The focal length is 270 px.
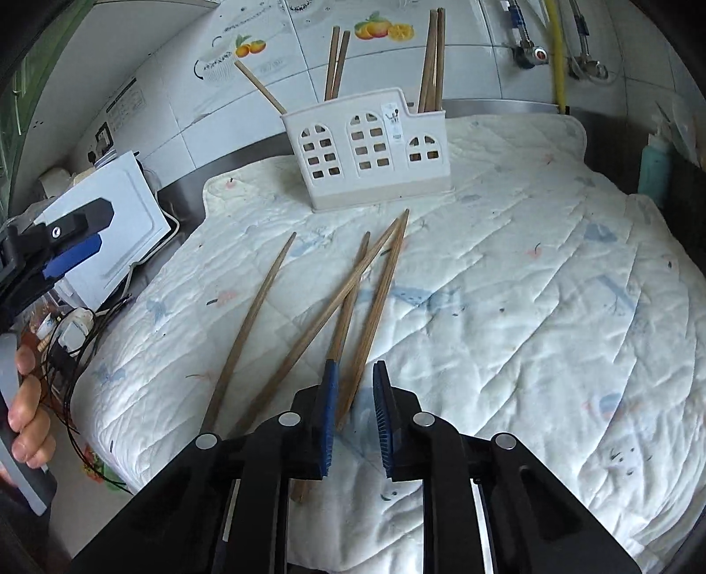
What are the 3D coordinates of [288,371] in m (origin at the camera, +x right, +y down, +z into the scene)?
(-0.042, 0.046, 0.170)

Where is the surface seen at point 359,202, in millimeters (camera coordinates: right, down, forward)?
(10, -125, 332)

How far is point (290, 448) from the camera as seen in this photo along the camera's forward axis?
0.07m

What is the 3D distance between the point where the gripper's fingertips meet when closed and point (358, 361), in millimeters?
31

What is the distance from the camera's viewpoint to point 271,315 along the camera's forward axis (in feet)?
0.71

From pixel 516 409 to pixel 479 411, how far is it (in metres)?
0.02

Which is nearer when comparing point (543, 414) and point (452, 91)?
point (543, 414)

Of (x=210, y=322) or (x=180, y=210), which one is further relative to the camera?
(x=180, y=210)

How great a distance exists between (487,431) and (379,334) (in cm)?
9.1

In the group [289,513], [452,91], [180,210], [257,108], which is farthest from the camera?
[180,210]

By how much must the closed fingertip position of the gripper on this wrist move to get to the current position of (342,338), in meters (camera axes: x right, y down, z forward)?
(-0.008, -0.012, 0.048)

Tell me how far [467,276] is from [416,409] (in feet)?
0.44

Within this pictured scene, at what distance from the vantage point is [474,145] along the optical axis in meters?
0.37

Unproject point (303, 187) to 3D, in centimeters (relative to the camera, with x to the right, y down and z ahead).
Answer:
(-8.8, -20.4, 45.8)

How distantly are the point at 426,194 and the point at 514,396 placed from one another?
0.884 feet

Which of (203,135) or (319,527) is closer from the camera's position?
(319,527)

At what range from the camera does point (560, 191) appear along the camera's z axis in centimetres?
25.8

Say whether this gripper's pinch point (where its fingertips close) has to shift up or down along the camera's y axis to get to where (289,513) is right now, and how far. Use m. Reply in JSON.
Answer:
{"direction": "down", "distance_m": 0.067}

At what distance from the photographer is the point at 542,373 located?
0.393 ft

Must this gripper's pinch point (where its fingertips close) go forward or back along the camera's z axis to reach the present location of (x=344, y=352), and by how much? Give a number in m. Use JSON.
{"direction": "forward", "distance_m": 0.042}

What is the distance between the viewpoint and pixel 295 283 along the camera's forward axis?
23.9cm

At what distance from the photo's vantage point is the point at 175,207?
0.58 meters

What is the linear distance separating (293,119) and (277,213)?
0.520ft

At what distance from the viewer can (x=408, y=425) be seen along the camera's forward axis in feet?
0.25

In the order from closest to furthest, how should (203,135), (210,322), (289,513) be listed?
1. (289,513)
2. (210,322)
3. (203,135)

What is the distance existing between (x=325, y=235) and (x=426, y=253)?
0.12 meters

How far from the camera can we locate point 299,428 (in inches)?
2.90
